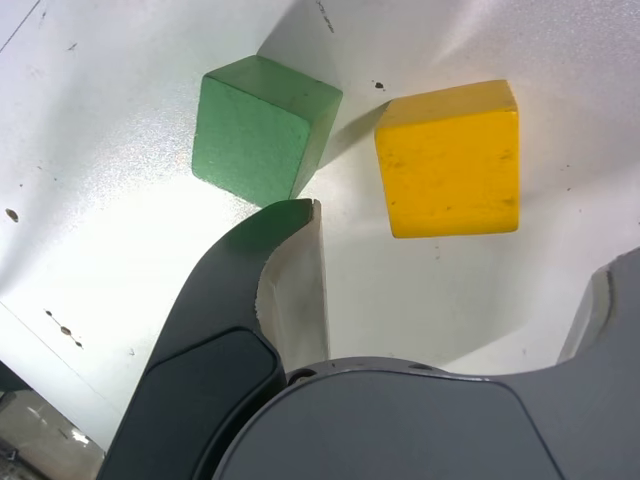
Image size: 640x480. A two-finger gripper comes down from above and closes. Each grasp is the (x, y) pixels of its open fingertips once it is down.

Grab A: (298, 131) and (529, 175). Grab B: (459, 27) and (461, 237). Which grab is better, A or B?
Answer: B

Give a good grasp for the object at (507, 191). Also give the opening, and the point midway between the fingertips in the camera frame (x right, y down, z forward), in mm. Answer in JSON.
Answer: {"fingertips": [[366, 158], [549, 135]], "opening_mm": 62, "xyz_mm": [48, -33, 139]}

